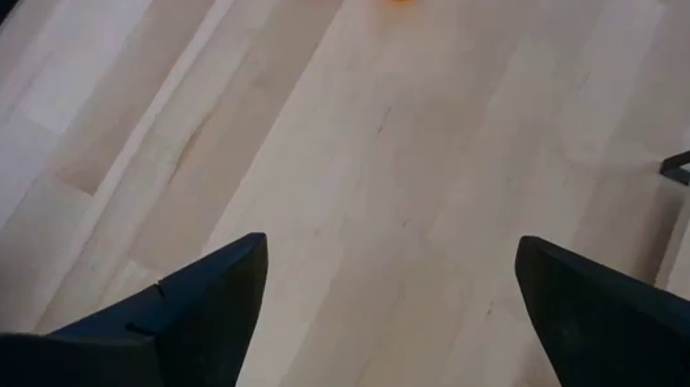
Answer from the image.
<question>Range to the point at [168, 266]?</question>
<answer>31 centimeters</answer>
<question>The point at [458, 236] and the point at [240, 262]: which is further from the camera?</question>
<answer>the point at [458, 236]</answer>
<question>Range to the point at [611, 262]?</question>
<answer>30 centimeters</answer>
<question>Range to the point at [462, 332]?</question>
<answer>29 centimeters</answer>
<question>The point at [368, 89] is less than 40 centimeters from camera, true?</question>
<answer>yep</answer>
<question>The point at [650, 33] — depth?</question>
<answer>33 centimeters</answer>
